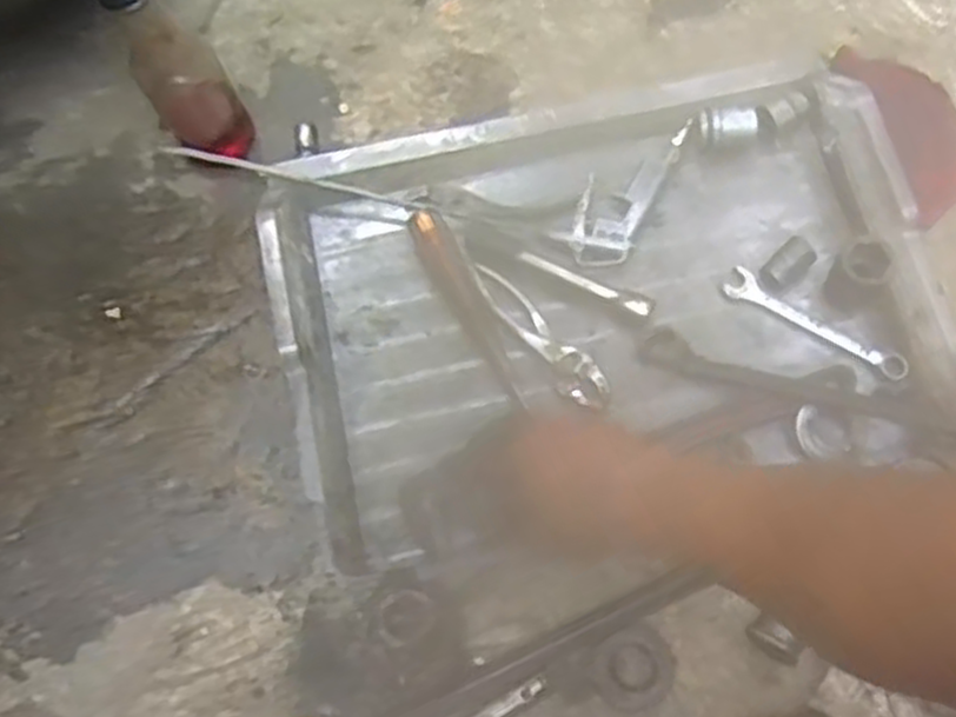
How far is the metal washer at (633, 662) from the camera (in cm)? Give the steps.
Edge pixels: (634, 625), (634, 712)
True size ≈ 5.8 cm
Size in pixels = 712 - 625 = 87 px
Focal length ≈ 920 px
Depth = focal length × true size / size in pixels = 920 × 5.8 / 87 = 61.3 cm
